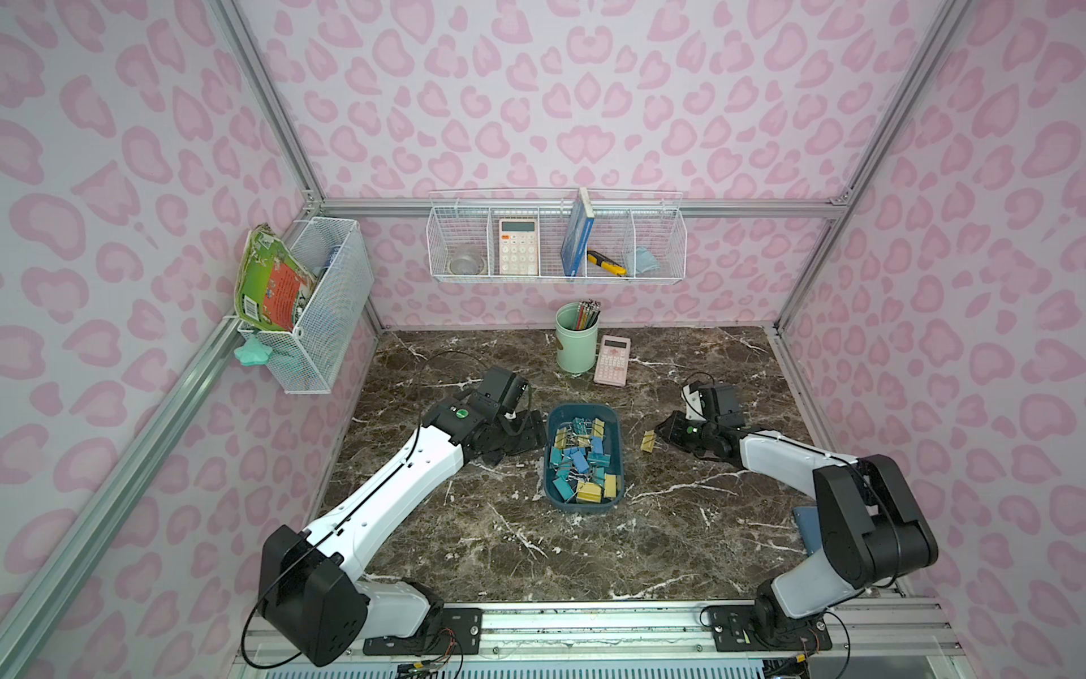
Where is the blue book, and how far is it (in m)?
(578, 233), 0.889 m
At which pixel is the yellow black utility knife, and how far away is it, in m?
(597, 257), 0.999 m
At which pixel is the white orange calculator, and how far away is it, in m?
(517, 237), 0.955 m
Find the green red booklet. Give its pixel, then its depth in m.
(271, 286), 0.745 m
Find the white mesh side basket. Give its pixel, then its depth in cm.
(307, 357), 74.0 cm
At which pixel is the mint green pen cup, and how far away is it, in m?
(577, 352), 1.110 m
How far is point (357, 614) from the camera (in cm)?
44.0
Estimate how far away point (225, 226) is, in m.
0.721
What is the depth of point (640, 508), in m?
0.892
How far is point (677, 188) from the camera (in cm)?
96.8
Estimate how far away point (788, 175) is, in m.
0.938
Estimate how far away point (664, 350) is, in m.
1.180
